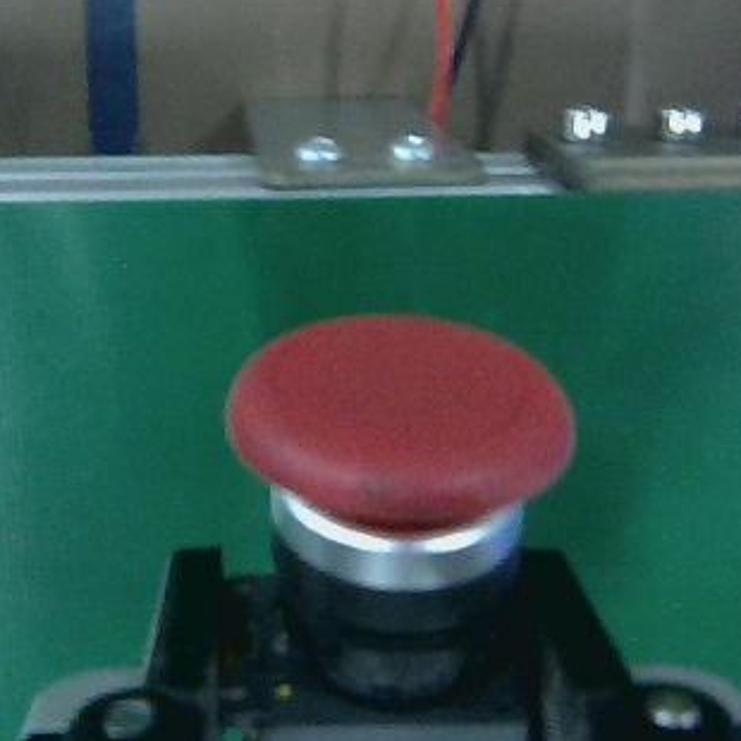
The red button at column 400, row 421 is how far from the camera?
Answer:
It's about 128 millimetres away.
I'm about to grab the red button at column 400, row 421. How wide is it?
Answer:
My estimate is 41 millimetres.
